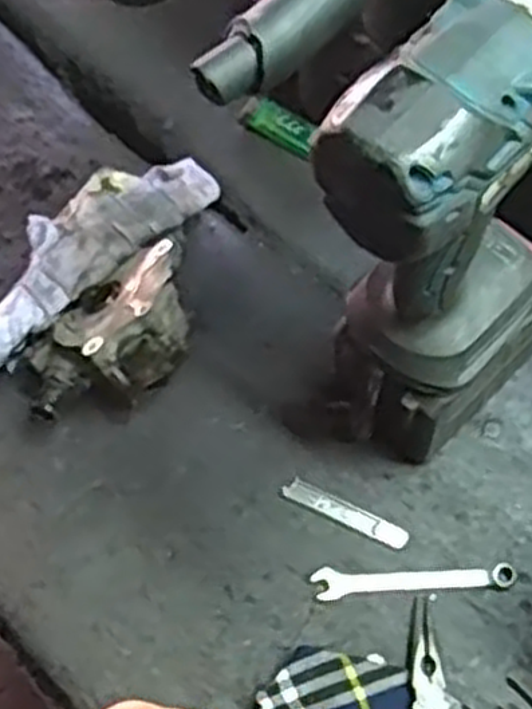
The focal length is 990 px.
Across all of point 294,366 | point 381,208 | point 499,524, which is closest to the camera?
point 381,208

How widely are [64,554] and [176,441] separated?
9.3cm

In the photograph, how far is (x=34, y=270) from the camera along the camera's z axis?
592 mm

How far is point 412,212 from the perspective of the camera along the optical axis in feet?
1.083

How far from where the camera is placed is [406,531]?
0.562 meters

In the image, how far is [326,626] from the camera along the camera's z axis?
54.3 centimetres

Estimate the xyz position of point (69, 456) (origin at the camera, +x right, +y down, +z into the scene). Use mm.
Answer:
(-119, 63, 606)

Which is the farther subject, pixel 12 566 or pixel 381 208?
pixel 12 566

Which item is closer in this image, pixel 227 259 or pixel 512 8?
pixel 512 8

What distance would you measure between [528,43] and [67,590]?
388 mm

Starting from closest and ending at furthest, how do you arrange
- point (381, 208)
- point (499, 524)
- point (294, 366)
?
point (381, 208)
point (499, 524)
point (294, 366)

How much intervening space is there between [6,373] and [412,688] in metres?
0.316

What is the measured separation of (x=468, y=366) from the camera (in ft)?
1.591

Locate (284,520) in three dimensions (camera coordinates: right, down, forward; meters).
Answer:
(0.011, 0.097, 0.571)

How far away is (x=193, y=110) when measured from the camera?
709 millimetres

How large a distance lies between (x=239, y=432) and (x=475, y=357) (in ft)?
0.577

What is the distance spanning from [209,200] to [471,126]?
0.348m

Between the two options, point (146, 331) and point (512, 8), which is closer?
point (512, 8)

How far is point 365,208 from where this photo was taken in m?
0.348

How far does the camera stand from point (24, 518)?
584mm

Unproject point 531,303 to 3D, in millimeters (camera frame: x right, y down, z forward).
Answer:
(136, -26, 503)

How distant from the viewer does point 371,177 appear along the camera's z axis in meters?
0.334

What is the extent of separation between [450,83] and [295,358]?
11.97 inches
